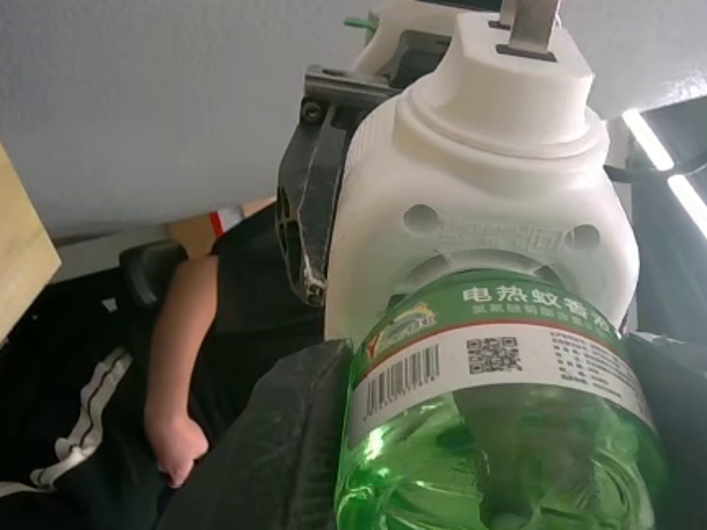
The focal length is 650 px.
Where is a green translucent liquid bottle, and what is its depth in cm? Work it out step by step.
Position in the image: (499, 470)
Endpoints: (347, 422), (662, 460)
Span in pixels = √((662 - 347)² + (460 - 422)²) = 317 px
True span ≈ 3.8 cm
Distance from the camera = focal length · true span / span in pixels = 650 · 3.8 / 317 = 7.8 cm
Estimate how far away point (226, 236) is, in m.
0.896
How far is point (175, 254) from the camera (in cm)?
90.3
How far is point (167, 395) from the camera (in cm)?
87.0
